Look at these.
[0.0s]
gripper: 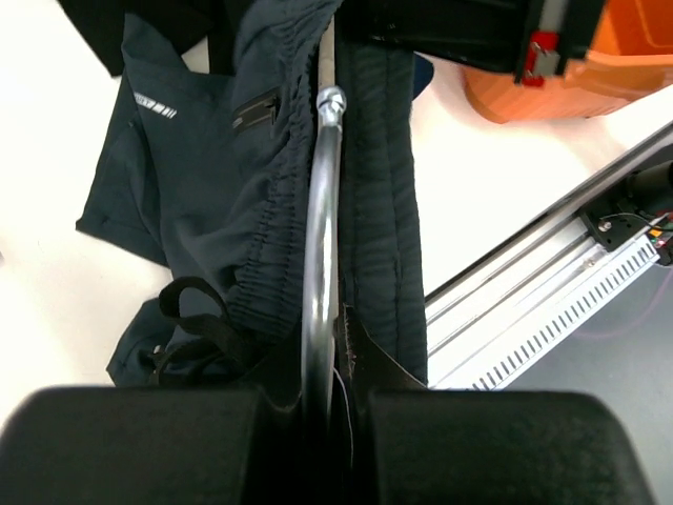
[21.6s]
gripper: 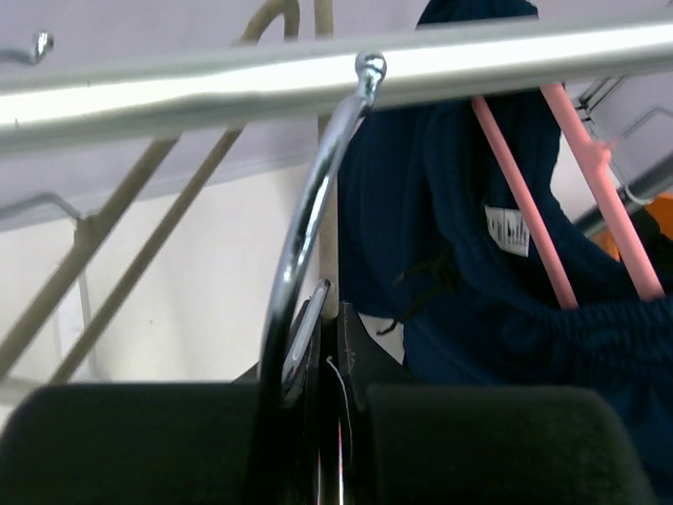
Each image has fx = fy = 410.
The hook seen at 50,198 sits 57.7cm from the camera.
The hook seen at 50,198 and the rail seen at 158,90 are 60.3cm apart.
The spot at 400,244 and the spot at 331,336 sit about 33.1cm from each other.
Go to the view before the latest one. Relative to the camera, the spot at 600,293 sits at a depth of 52.1cm.
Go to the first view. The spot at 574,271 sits 51.8cm from the camera.
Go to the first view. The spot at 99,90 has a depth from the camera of 43.0cm.
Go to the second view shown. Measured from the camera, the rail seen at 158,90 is 9.9cm away.
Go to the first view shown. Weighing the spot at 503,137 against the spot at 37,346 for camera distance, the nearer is the spot at 37,346.
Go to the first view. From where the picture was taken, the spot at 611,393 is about 50.7cm away.
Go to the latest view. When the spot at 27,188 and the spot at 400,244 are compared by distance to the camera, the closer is the spot at 400,244.
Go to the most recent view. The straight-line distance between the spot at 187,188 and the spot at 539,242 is 50.8cm.
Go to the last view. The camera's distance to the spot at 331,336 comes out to 10.6cm.
